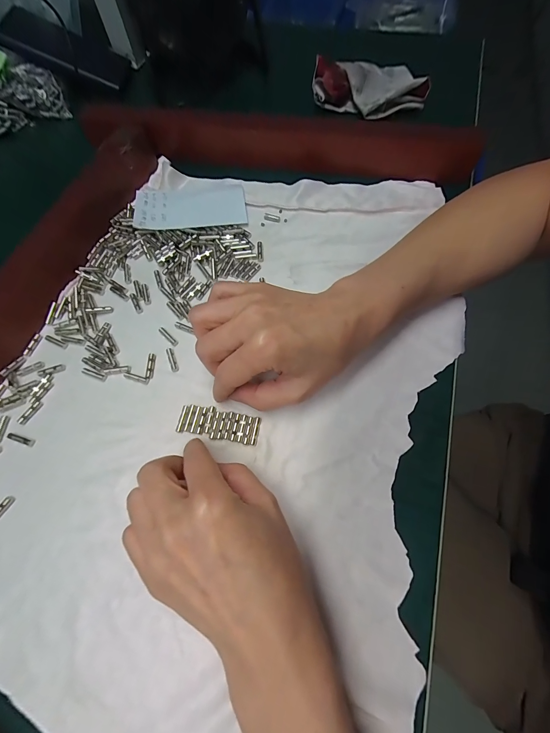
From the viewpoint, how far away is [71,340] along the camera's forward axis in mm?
260

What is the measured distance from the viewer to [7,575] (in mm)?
202

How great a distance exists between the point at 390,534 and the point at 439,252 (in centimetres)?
19.1

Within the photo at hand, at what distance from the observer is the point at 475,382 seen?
0.59 meters

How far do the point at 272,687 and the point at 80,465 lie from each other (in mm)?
180

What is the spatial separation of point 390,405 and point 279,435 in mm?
84

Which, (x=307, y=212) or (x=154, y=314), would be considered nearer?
(x=154, y=314)

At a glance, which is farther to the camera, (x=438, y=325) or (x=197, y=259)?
(x=197, y=259)

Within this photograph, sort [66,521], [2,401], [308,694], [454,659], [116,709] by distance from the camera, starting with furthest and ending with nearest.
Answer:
[454,659]
[2,401]
[66,521]
[116,709]
[308,694]

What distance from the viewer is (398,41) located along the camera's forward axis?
0.47 m

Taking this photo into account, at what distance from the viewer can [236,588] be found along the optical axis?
5.48 inches

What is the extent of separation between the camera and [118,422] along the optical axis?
0.23m

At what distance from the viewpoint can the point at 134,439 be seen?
0.750 feet

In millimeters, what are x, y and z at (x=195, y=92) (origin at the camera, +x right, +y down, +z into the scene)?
(-107, -369, 415)

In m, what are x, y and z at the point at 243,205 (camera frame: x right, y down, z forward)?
(-0.031, -0.160, 0.306)

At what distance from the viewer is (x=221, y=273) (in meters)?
0.28

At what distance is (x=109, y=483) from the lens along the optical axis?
0.714 feet

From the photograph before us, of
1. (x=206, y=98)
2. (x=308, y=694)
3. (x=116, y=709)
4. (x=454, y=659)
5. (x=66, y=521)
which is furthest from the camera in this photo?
(x=206, y=98)

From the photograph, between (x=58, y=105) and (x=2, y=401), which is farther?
(x=58, y=105)

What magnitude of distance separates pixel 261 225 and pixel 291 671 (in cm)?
31.6

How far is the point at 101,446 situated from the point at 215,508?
0.428 ft

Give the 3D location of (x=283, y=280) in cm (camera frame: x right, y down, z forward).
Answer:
(0.8, -7.7, 27.5)

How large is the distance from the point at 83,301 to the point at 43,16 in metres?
0.38
